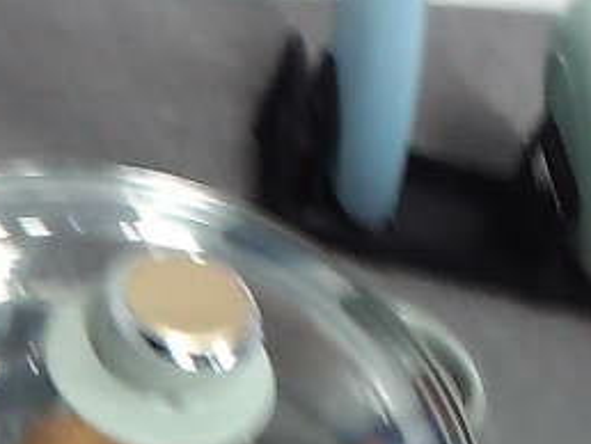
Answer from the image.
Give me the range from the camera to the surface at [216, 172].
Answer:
Looks like 27.0 inches.
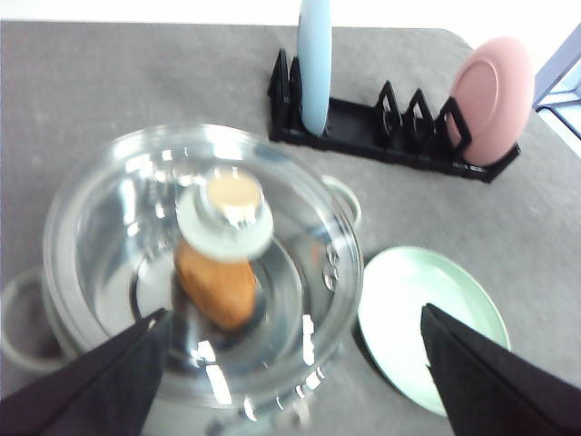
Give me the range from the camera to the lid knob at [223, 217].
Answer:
Looks like 11.0 inches.
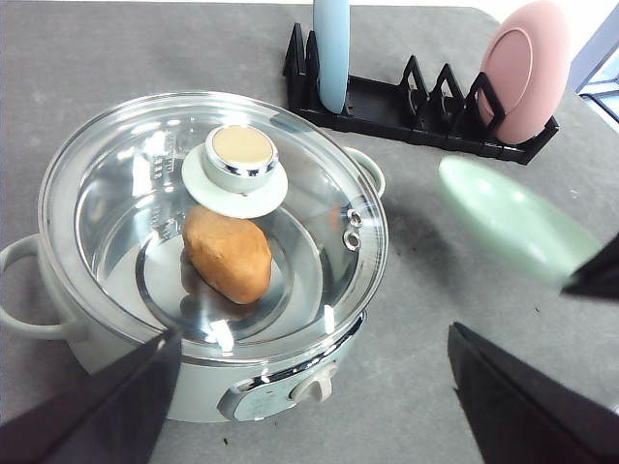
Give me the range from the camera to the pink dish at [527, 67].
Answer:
Looks like 23.4 inches.
